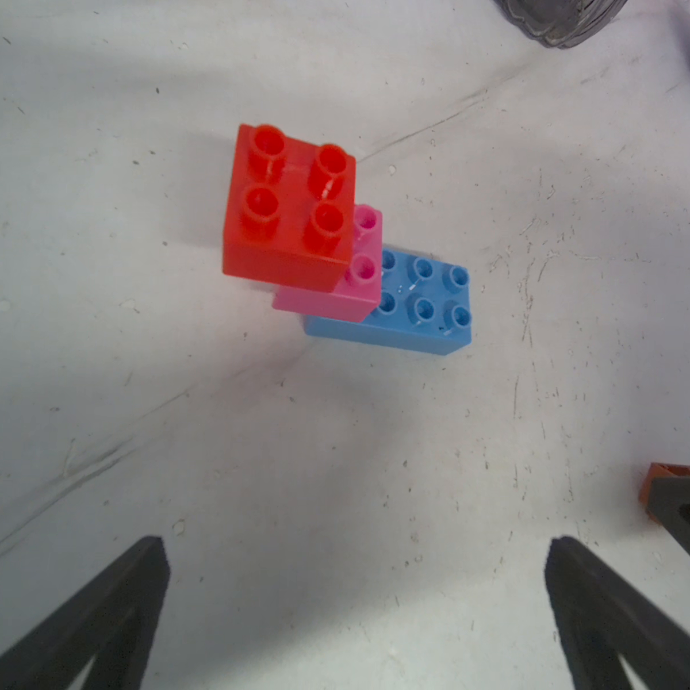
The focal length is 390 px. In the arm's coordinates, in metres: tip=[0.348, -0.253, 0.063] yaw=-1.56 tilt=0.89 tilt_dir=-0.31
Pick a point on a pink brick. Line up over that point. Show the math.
Pink brick: at (353, 298)
Going straight down, the gripper lands at: (317, 542)
Gap right in the picture: about -0.001 m
Gap up in the picture: about 0.067 m
Picture right, in the arm's axes = (cos(yaw), sin(yaw)) = (cos(-1.56), sin(-1.56)) = (0.011, -1.000)
Picture up, in the arm's axes = (-sin(yaw), cos(yaw)) = (1.000, 0.011)
Move = gap right * picture right + gap up * picture up = -0.001 * (0.011, -1.000) + 0.067 * (1.000, 0.011) = (0.067, 0.002) m
New position = tip + move = (0.348, -0.253) + (0.067, 0.002) = (0.415, -0.251) m
Distance to move = sqrt(0.067^2 + 0.002^2) = 0.067 m
Lined up to begin with (within 0.02 m)? 0.067 >= 0.02, so no
